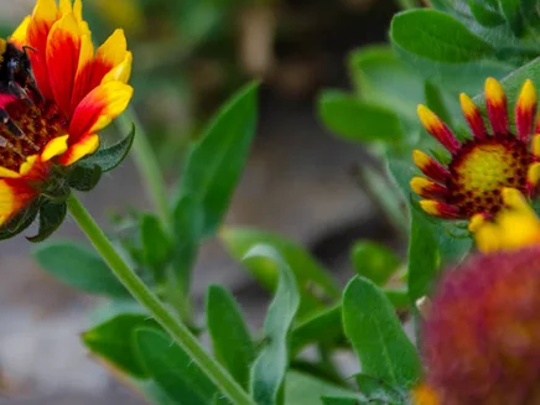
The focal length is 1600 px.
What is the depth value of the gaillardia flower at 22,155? Around 22.2 centimeters
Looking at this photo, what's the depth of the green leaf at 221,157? Around 26.9 centimeters
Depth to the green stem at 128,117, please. Around 25.2 centimeters
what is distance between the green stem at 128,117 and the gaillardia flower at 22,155 Around 3.4 centimeters
